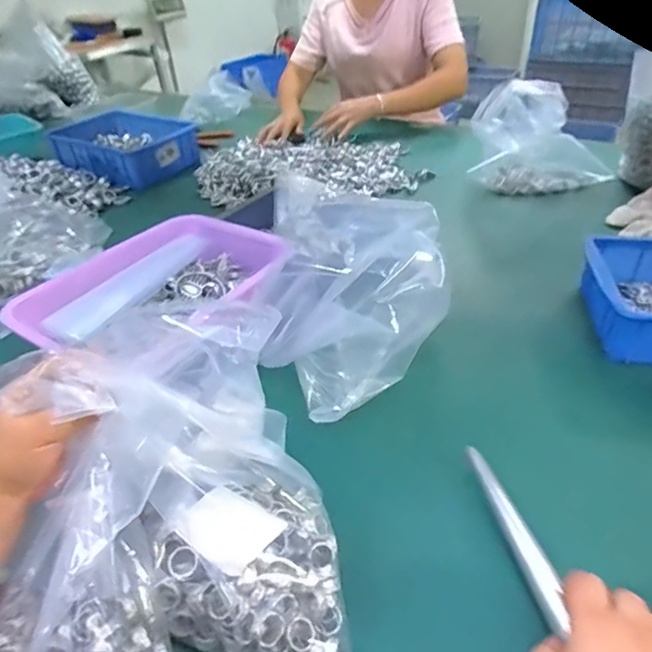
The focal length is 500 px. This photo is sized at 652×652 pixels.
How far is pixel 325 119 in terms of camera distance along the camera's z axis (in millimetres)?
1151

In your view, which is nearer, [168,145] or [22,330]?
[22,330]

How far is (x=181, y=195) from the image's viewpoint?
1.02 metres

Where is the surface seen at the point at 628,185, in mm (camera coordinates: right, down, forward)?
(543, -253, 902)

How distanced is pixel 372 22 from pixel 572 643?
4.449 feet

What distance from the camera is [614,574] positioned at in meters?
0.39

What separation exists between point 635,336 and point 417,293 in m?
0.26

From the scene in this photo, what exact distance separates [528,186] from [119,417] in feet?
2.74

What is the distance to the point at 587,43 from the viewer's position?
235.6 cm

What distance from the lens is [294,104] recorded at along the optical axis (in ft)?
4.15

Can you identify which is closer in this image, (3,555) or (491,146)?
(3,555)

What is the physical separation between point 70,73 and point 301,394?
1.56 metres

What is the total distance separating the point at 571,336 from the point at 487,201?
1.336 feet

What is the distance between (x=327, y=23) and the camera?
1.33 meters

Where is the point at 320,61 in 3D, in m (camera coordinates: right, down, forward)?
(-0.017, -0.747, 1.416)

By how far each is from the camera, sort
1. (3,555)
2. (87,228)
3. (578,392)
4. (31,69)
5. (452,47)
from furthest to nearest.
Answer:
(31,69)
(452,47)
(87,228)
(578,392)
(3,555)

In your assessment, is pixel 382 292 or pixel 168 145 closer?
pixel 382 292

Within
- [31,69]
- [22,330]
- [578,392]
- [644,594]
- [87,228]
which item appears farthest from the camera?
[31,69]

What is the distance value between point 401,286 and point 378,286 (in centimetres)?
2.1

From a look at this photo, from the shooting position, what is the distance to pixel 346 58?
133.2 centimetres

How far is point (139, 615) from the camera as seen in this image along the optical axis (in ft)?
1.12

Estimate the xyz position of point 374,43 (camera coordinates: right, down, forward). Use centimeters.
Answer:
(12.1, -70.4, 125.2)

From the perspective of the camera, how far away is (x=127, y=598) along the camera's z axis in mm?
344
